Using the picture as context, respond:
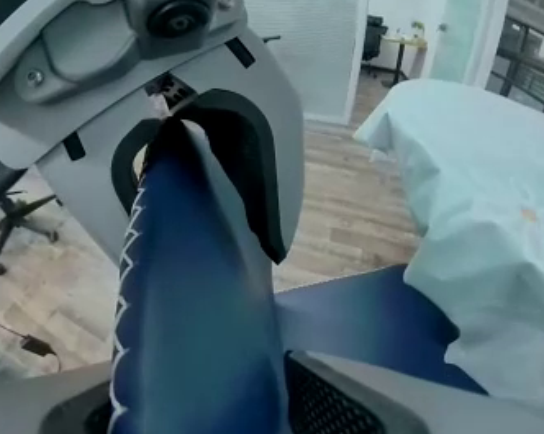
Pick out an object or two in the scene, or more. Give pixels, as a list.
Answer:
- backrest (197, 339)

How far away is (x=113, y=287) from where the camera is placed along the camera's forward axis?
91.9cm

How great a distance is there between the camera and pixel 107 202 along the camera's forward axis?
80 millimetres

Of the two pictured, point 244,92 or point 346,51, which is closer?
point 244,92

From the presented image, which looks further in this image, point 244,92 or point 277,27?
point 277,27

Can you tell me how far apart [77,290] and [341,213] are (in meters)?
1.367

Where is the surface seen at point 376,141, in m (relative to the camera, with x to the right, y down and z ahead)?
(0.191, -0.137, 0.434)

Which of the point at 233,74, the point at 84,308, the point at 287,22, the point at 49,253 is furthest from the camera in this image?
the point at 287,22

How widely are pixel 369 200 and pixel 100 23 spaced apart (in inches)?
58.84

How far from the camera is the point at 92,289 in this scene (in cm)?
90.0

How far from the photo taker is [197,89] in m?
0.083

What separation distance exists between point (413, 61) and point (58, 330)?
4978 millimetres

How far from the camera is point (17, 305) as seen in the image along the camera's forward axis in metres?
0.773

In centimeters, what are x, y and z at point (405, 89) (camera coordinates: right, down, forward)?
(29.8, -28.0, 48.9)

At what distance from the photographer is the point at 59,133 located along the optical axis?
6.3cm

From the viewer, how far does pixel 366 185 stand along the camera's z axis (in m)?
1.518

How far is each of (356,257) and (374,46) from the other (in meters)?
3.912

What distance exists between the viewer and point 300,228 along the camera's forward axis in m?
1.226
